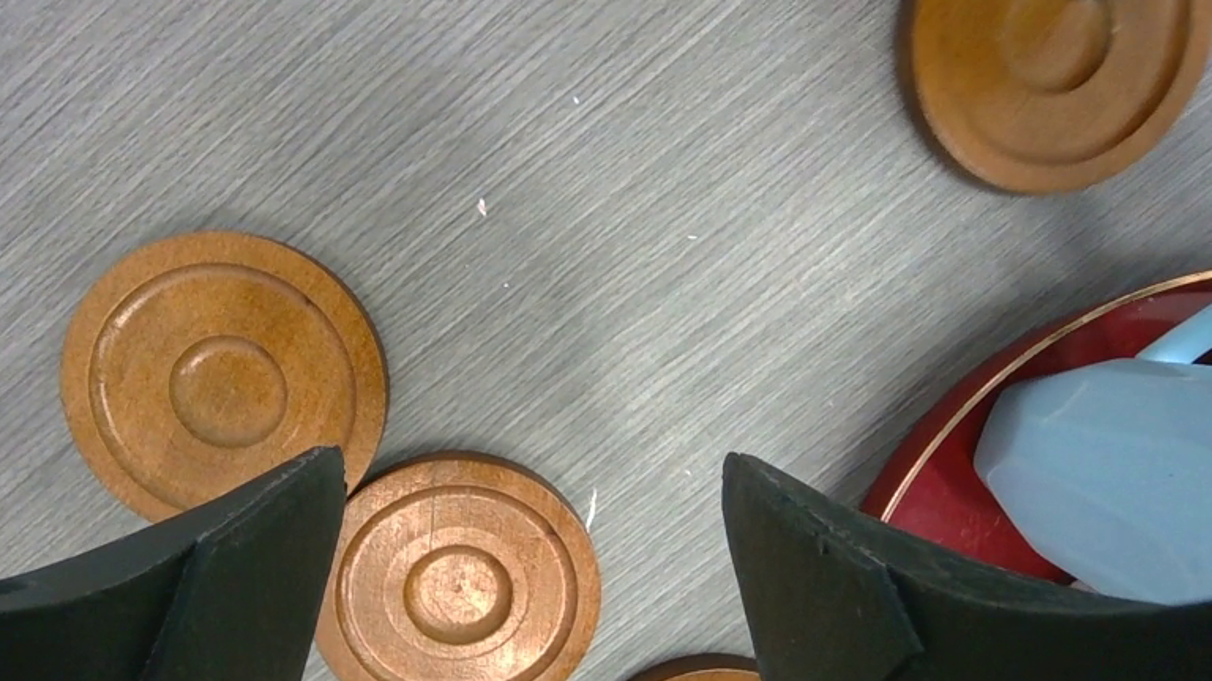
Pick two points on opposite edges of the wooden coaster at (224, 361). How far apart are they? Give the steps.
Actual span ≈ 10.8 cm
Opposite edges: (62, 396), (377, 342)
Span in pixels = √((377 − 62)² + (396 − 342)²) = 320 px
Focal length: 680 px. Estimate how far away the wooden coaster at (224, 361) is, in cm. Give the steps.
Depth = focal length × actual span / span in pixels = 680 × 10.8 / 320 = 23.0 cm
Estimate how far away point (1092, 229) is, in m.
0.257
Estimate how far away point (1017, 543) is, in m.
0.275
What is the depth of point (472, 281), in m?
0.243
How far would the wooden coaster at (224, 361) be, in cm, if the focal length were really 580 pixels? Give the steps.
Depth = focal length × actual span / span in pixels = 580 × 10.8 / 320 = 19.6 cm
